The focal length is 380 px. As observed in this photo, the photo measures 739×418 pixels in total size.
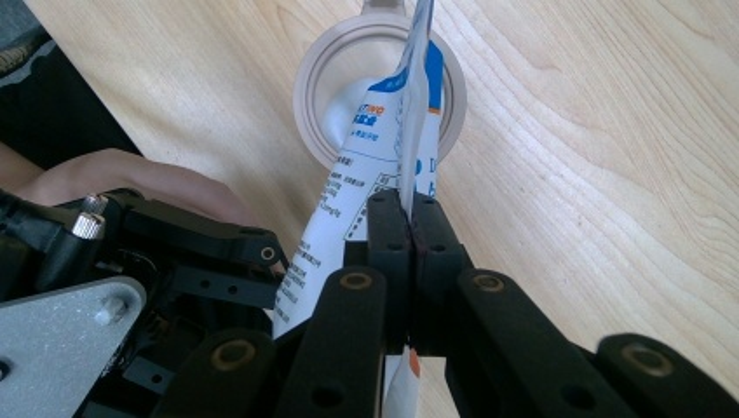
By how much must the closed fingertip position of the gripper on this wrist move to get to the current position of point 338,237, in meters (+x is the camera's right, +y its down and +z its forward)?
(-0.019, 0.004, 0.021)

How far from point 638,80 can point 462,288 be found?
0.898ft

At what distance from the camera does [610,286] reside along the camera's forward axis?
265 millimetres

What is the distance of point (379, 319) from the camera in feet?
0.20

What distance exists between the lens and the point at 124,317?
0.10 meters

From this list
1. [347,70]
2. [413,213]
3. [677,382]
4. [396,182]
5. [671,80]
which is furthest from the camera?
[671,80]

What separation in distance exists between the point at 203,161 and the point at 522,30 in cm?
24.0

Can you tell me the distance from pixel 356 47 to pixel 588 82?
0.590 feet

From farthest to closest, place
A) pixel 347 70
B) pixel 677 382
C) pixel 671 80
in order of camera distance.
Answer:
pixel 671 80 → pixel 347 70 → pixel 677 382

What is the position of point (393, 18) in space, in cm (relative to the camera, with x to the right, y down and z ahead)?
(1.1, -8.5, 16.9)

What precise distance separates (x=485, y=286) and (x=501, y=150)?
0.691 ft

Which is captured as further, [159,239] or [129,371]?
[129,371]

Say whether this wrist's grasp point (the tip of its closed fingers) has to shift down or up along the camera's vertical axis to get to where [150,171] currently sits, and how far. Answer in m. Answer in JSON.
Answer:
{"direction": "up", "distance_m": 0.024}

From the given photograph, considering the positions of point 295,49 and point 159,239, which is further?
point 295,49

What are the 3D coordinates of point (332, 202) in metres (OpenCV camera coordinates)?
(-0.014, -0.002, 0.140)

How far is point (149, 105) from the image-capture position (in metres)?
0.27

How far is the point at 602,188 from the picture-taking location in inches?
10.34

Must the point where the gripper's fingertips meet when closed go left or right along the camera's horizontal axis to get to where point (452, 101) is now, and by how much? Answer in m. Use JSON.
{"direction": "right", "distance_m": 0.029}

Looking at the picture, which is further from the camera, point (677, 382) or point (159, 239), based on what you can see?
point (159, 239)

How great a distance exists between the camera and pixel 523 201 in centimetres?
26.4

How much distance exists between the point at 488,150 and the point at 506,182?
0.082 ft

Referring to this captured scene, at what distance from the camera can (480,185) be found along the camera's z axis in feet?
0.86

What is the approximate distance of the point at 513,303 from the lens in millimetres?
66

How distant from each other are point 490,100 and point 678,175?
141mm

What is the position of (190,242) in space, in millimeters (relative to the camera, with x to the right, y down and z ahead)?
(-55, 11, 117)

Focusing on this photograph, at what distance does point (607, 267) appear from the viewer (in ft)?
0.87

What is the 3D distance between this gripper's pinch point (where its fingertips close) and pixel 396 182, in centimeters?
2.4
